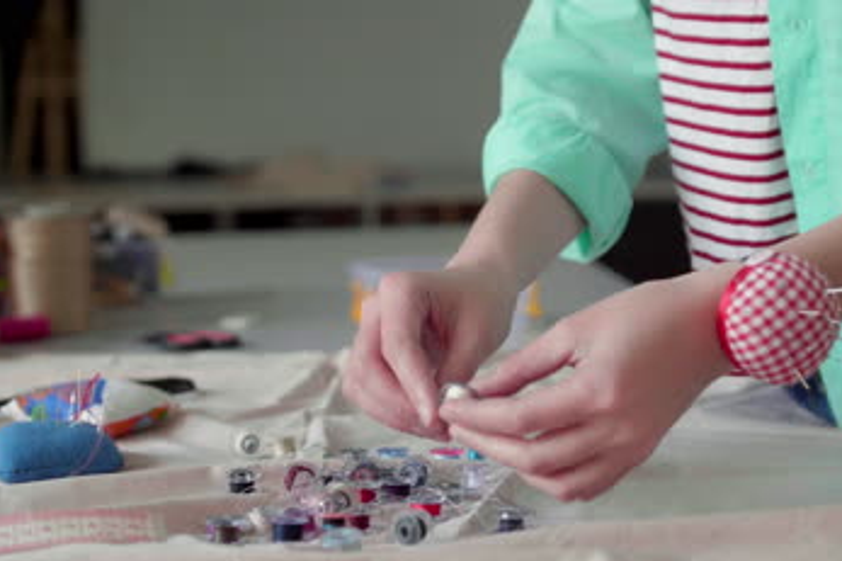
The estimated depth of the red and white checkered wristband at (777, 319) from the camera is 1.1 meters.
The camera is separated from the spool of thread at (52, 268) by 2.0 meters.
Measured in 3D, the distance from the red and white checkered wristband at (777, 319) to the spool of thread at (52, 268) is 1.0 meters.
